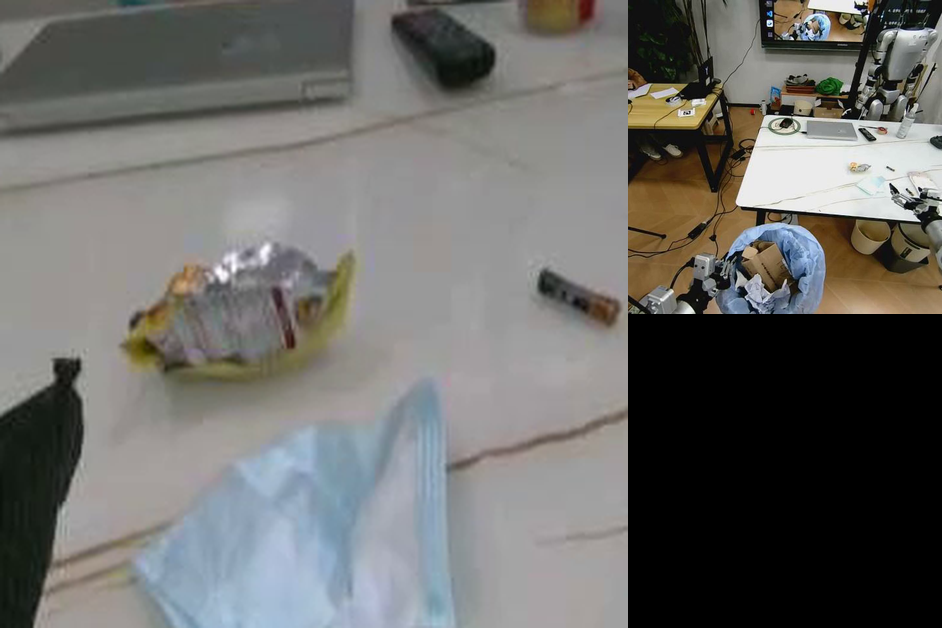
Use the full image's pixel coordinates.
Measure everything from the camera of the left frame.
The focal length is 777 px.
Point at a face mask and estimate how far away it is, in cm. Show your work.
Pixel: (306, 562)
Edge pixels: (162, 617), (448, 502)
Size in the image = sqrt((448 - 162)^2 + (617 - 502)^2) = 308 px
Physical size ≈ 11.7 cm
Distance = focal length * physical size / size in the image = 777 * 11.7 / 308 = 29.5 cm
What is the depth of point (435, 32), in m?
0.631
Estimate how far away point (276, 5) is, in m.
0.731
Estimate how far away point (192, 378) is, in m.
0.401
